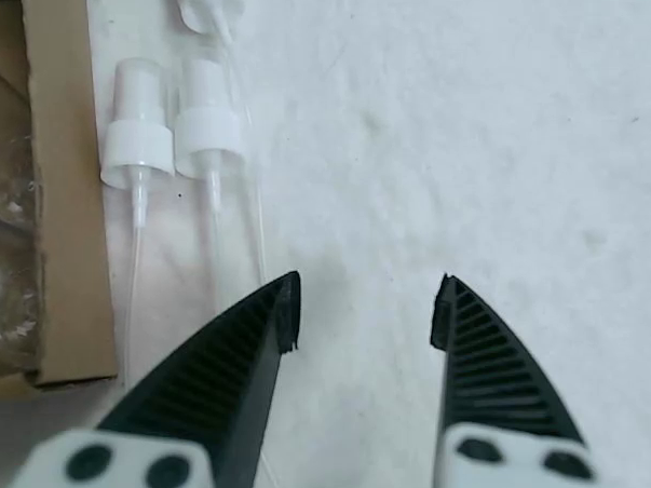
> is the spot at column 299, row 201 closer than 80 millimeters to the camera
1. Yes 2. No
2
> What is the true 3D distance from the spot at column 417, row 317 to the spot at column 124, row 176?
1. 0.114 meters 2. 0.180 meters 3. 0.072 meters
1
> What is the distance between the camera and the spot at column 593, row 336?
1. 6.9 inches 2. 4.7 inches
1
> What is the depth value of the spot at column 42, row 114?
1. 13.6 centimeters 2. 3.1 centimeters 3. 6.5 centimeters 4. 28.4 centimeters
1
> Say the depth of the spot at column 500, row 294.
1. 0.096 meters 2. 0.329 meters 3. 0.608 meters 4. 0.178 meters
4
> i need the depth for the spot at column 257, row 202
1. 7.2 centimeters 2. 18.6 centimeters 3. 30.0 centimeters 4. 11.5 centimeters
2
